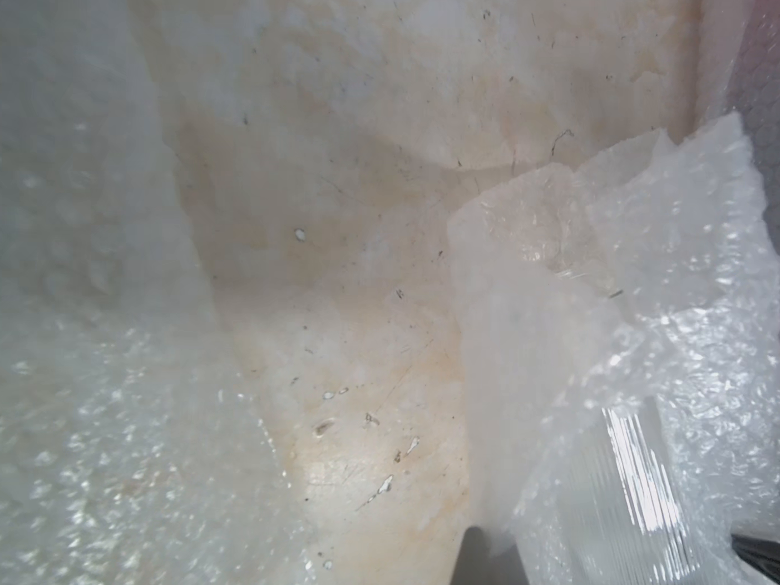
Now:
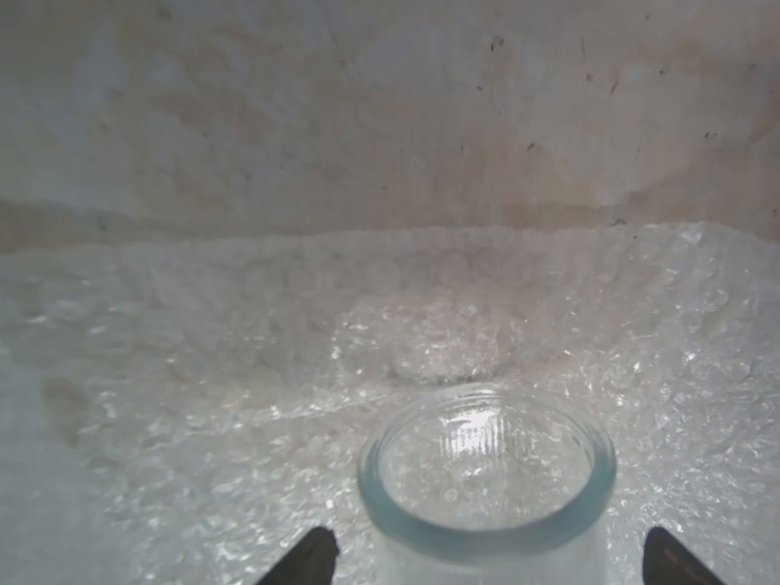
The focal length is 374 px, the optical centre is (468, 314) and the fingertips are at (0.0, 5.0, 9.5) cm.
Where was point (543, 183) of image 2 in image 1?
[520, 103]
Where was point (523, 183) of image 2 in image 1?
[509, 102]
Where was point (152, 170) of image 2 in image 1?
[282, 82]
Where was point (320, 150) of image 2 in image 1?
[388, 74]
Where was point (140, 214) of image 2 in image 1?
[273, 112]
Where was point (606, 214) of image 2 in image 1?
[558, 123]
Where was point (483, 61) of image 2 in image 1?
[480, 24]
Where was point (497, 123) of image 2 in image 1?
[490, 63]
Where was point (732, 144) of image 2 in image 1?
[621, 83]
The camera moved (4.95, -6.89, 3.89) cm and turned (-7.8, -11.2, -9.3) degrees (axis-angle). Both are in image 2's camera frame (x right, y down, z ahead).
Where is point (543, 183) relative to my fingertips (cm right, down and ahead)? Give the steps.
In image 1: (520, 103)
Lens distortion: small, but non-square pixels can throw off triangulation
Depth by eye: about 11.0 cm
Right of the camera: about 2.2 cm
Down from the camera: about -3.6 cm
From the fingertips = (right, down, depth) - fingertips = (2.2, -3.6, 11.0) - (0.0, 5.0, 9.5) = (2.2, -8.6, 1.5) cm
Is that point where the fingertips would close? no
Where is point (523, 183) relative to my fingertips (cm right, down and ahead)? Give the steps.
In image 1: (509, 102)
Lens distortion: small, but non-square pixels can throw off triangulation
Depth by eye: about 10.8 cm
Right of the camera: about 1.6 cm
Down from the camera: about -3.6 cm
From the fingertips = (right, down, depth) - fingertips = (1.6, -3.6, 10.8) - (0.0, 5.0, 9.5) = (1.6, -8.6, 1.3) cm
Is that point where the fingertips would close? no
